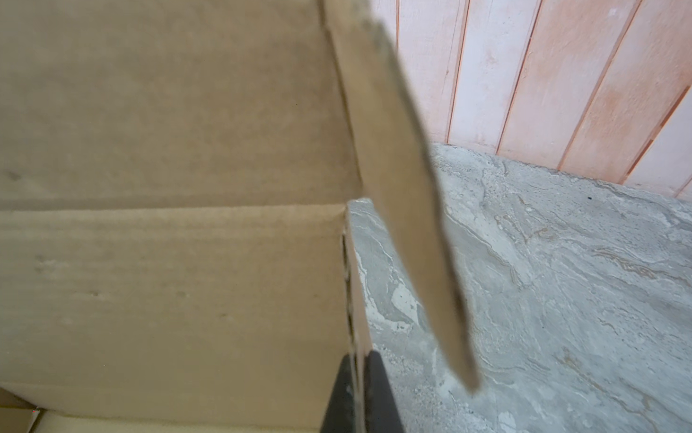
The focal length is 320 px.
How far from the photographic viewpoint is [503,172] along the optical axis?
374 millimetres

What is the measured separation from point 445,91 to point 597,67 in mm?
150

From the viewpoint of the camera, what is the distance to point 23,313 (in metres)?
0.131

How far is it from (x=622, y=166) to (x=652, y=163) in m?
0.025

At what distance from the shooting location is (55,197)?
0.254 feet

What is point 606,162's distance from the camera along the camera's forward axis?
342mm

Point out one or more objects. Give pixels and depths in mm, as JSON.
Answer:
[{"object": "box", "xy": [124, 146], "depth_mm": 62}]

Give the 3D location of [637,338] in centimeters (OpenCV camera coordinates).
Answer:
(23.8, 9.2, 25.9)

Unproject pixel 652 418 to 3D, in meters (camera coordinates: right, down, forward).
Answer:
(0.219, 0.133, 0.230)

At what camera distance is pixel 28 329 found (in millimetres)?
142

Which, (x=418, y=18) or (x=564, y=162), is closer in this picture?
(x=418, y=18)

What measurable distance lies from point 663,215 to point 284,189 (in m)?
0.423

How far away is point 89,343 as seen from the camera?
14.5cm

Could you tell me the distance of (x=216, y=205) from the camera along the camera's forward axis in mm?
74

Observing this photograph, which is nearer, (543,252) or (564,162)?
(543,252)

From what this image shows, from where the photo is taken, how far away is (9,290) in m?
0.118

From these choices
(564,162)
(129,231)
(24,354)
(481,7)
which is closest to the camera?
(129,231)

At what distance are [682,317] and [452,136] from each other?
0.272 m
